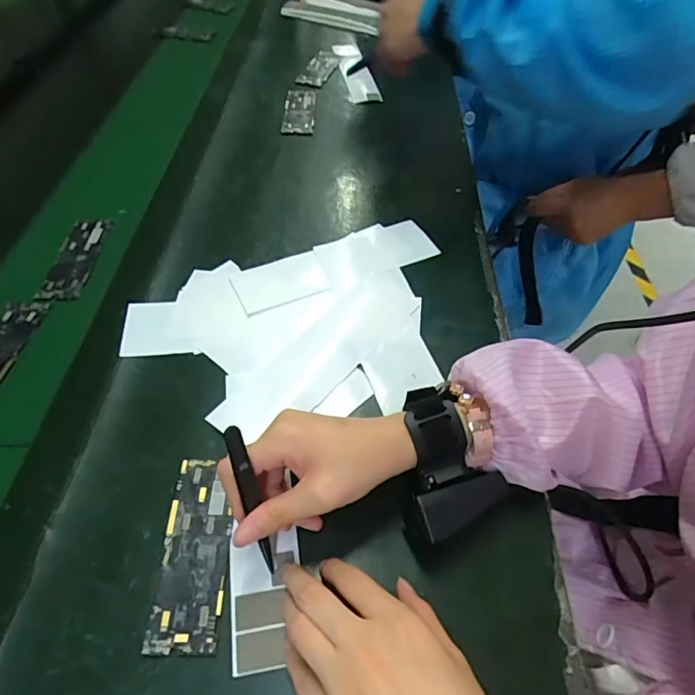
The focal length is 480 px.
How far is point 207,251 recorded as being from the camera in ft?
1.69

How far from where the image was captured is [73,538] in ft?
1.07

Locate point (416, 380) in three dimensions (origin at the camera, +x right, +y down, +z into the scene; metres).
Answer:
(0.059, 0.029, 0.411)

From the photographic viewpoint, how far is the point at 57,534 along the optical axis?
0.33 meters

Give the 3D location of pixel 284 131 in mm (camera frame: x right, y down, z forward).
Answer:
(-88, -301, 662)

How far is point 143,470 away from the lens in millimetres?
357

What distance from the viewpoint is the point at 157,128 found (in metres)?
0.76

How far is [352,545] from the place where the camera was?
1.092ft

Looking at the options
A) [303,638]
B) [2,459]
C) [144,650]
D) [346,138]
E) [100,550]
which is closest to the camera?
[303,638]

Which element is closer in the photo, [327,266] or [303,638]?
[303,638]

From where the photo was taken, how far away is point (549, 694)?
0.911 ft

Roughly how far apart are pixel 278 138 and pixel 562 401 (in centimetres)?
51.3

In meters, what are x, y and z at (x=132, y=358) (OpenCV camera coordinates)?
(-0.188, 0.009, 0.418)

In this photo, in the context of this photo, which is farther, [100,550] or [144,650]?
[100,550]

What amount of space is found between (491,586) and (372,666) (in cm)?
12.0

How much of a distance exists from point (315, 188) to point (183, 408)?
32.0cm

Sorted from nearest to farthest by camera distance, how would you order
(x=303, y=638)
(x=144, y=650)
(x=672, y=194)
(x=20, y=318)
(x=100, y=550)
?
(x=303, y=638), (x=144, y=650), (x=100, y=550), (x=20, y=318), (x=672, y=194)

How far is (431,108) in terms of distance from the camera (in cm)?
59.0

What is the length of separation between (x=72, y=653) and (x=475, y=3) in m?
0.56

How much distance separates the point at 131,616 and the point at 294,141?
0.56m

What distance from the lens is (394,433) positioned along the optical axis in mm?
305

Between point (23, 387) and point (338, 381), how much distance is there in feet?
0.87
